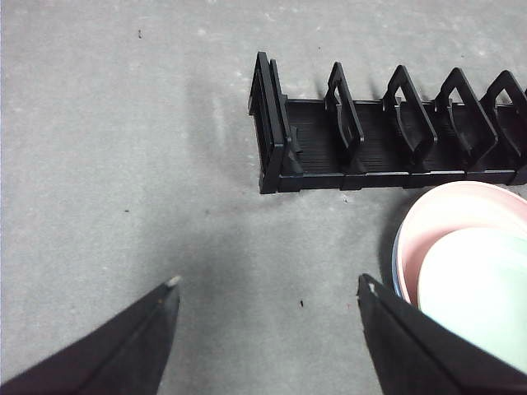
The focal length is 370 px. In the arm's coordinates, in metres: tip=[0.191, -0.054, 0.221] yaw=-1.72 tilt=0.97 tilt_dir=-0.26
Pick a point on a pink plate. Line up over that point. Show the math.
Pink plate: at (454, 206)
Going straight down, the gripper lands at: (231, 384)
Error right in the image ≈ 0.222 m
Error up in the image ≈ 0.168 m
Image right, in the arm's axes = (cos(yaw), sin(yaw)) = (cos(-1.72), sin(-1.72)) = (-0.149, -0.989)
Image up, in the arm's axes = (-sin(yaw), cos(yaw)) = (0.989, -0.149)
Move = error right × image right + error up × image up = 0.222 × (-0.149, -0.989) + 0.168 × (0.989, -0.149) = (0.133, -0.245) m
Goal = tip + move = (0.191, -0.054) + (0.133, -0.245) = (0.324, -0.299) m
Distance to move = √(0.133² + (-0.245)²) = 0.279 m
Lined up to begin with (within 0.02 m)? 0.279 ≥ 0.02, so no
